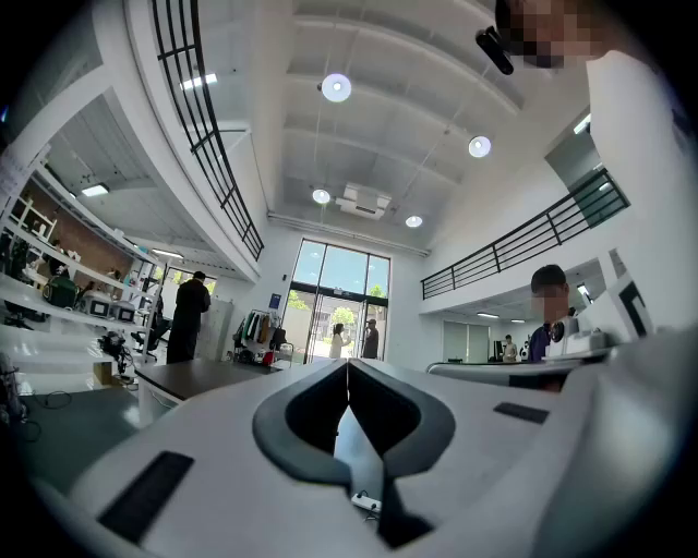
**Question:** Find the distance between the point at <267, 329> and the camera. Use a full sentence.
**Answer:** Measured from the camera, the point at <267, 329> is 395.9 cm away.

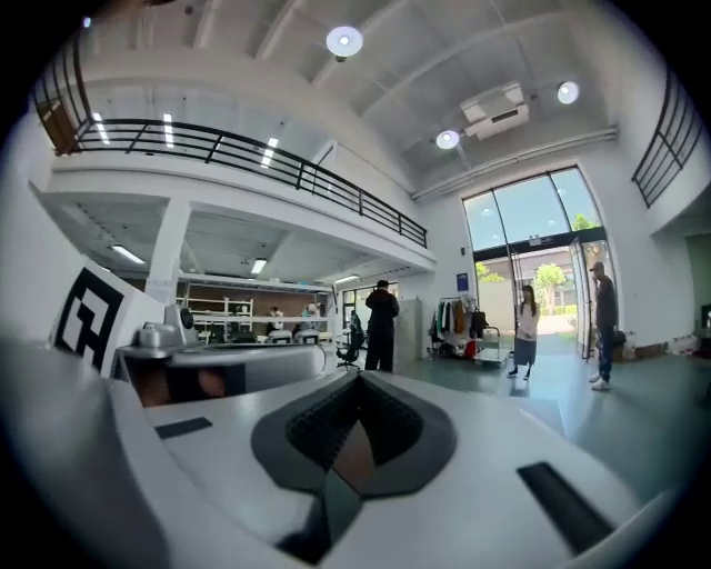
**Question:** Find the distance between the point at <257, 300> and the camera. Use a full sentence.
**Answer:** Measured from the camera, the point at <257, 300> is 569.9 cm away.

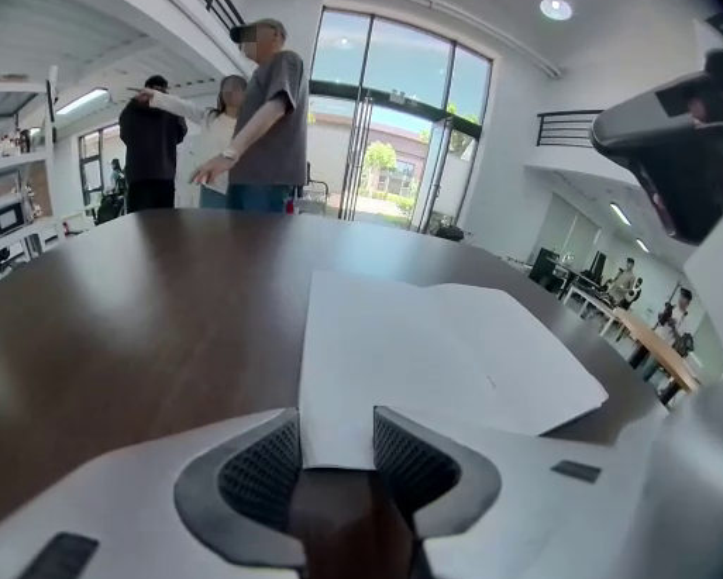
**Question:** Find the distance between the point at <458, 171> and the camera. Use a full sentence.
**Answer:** Measured from the camera, the point at <458, 171> is 396.0 cm away.

